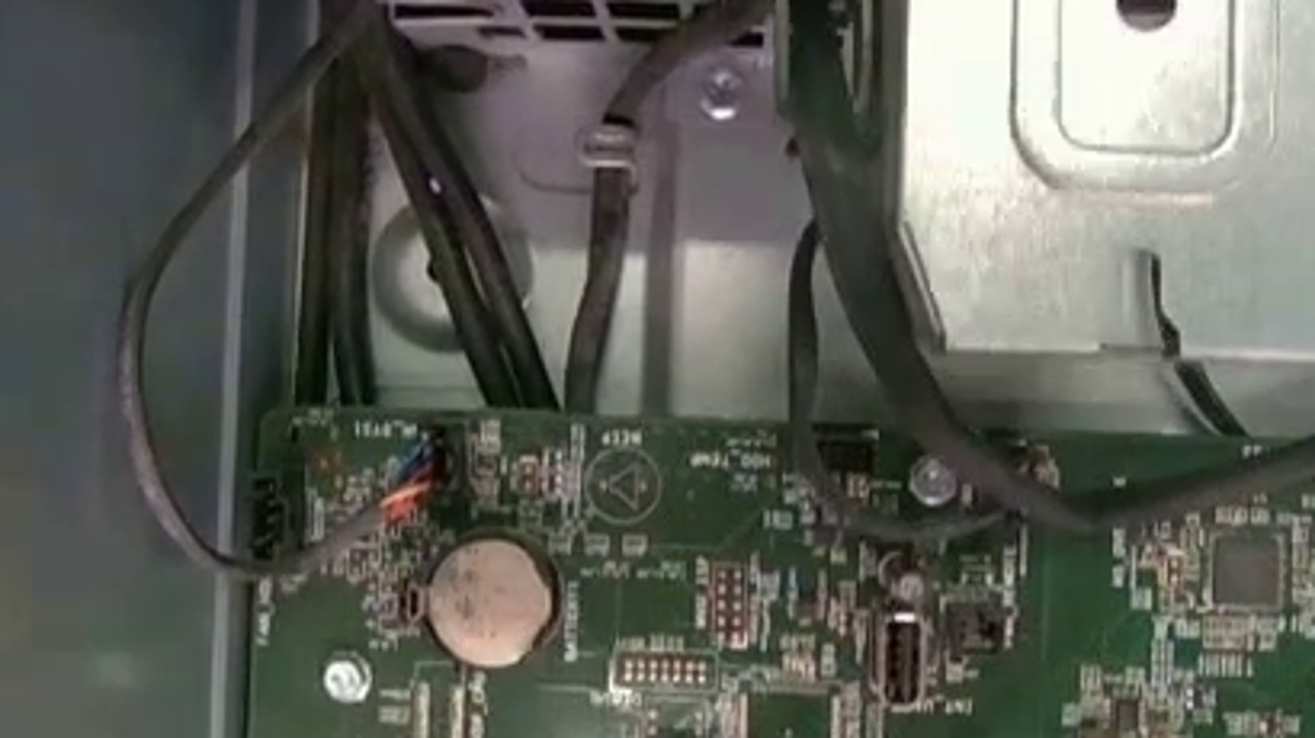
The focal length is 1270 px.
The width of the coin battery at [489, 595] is 2.0 cm.
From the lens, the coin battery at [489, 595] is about 20.3 cm away.
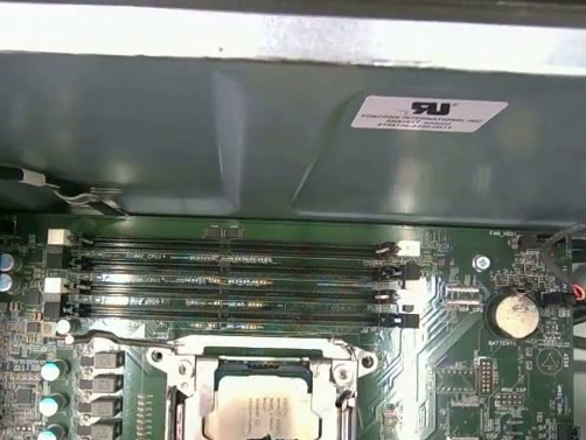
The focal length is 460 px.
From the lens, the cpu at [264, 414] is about 20.0 cm away.
